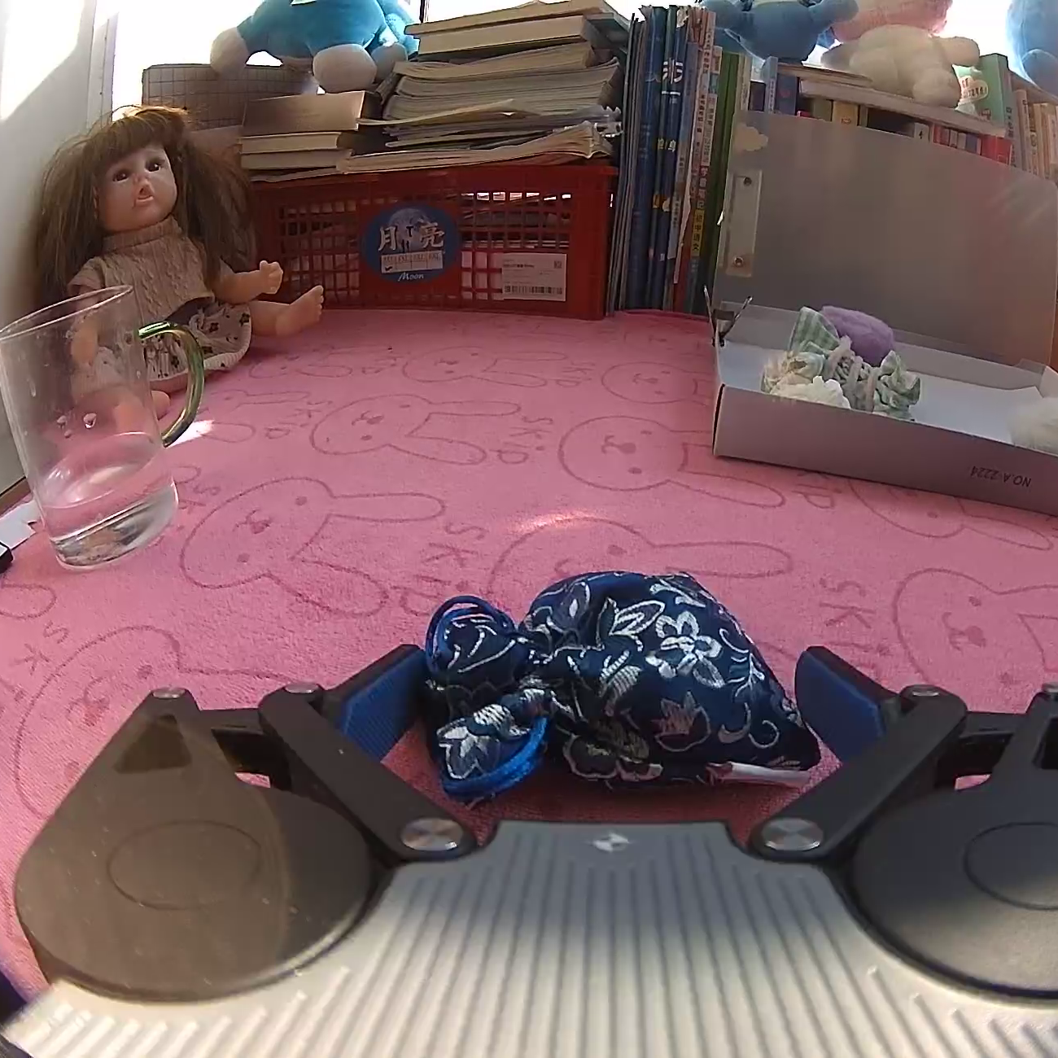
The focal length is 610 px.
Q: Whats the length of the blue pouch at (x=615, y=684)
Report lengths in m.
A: Estimated 0.076 metres.
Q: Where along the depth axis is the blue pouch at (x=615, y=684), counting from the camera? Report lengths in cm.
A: I'd estimate 11.8 centimetres.
